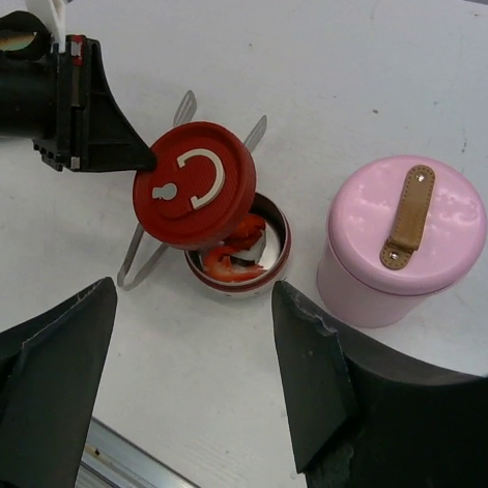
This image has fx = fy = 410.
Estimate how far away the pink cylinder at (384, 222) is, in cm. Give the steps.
True size ≈ 10.3 cm
Endpoints: (353, 174), (431, 294)
Size in the image = √((431 − 353)² + (294 − 174)²) = 143 px
Depth = focal length × true size / size in the image = 410 × 10.3 / 143 = 29.5 cm
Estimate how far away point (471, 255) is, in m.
0.272
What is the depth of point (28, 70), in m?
0.287
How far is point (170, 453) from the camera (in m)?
0.413
